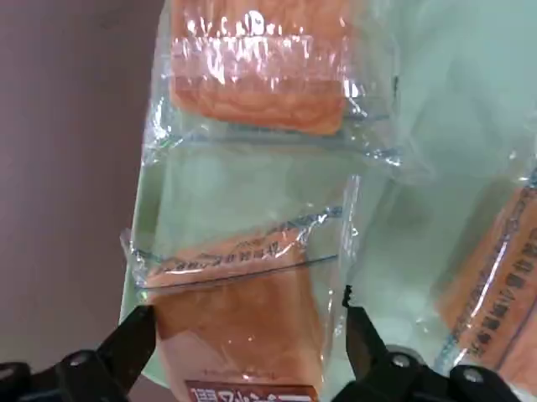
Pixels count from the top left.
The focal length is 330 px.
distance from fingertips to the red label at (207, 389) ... 3.8 cm
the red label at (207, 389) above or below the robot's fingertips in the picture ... below
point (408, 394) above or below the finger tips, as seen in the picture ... below
